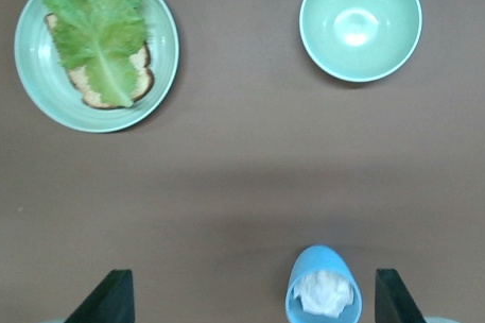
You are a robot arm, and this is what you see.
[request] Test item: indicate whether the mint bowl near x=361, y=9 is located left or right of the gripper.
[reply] Right!
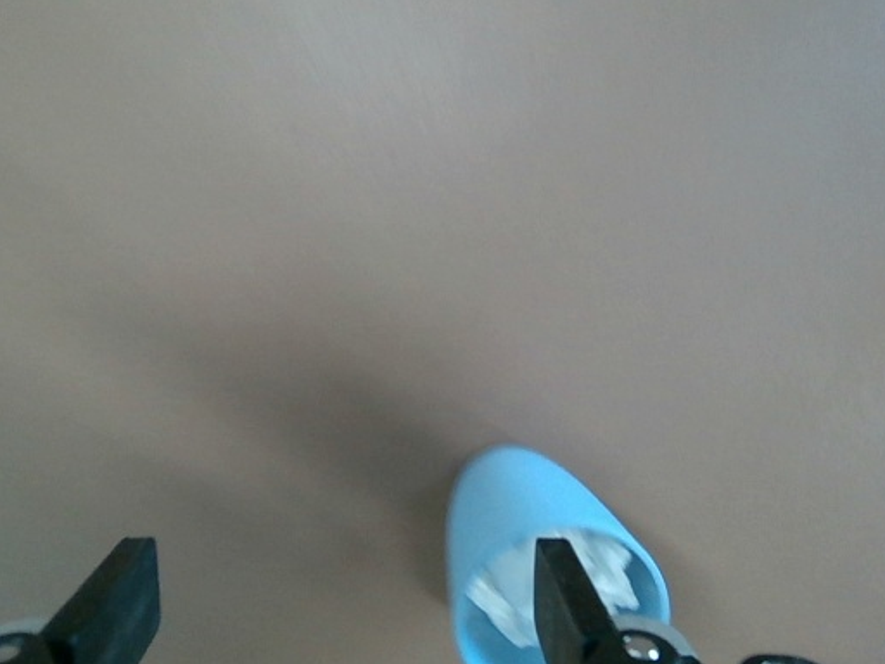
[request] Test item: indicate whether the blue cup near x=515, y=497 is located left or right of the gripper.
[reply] Right!
